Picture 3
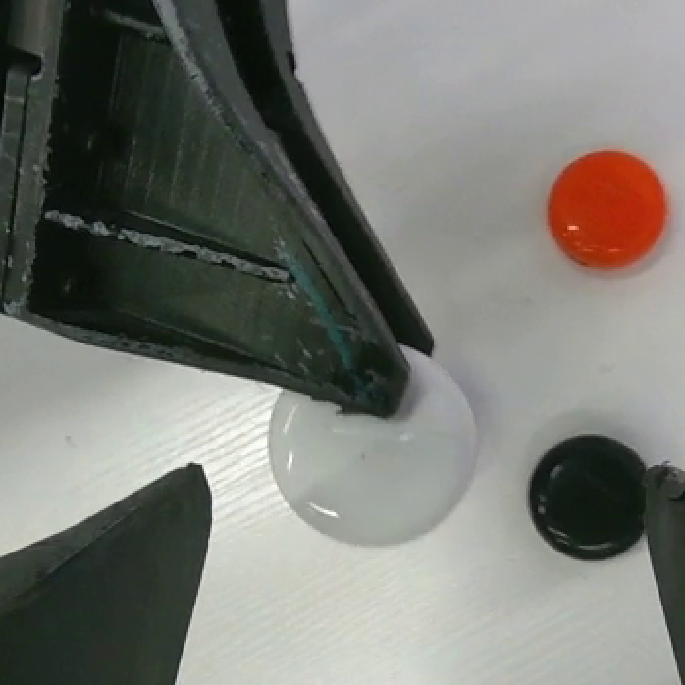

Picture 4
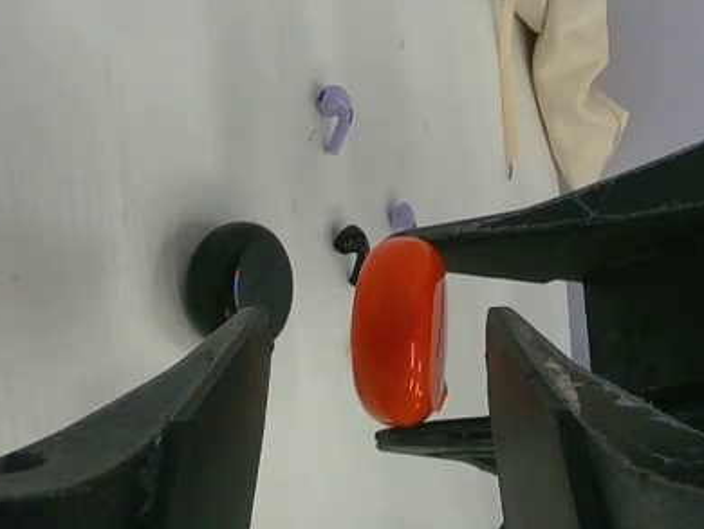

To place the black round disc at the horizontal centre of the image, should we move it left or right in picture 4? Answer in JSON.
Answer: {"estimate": "right"}
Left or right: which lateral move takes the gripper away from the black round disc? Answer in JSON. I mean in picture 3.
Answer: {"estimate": "left"}
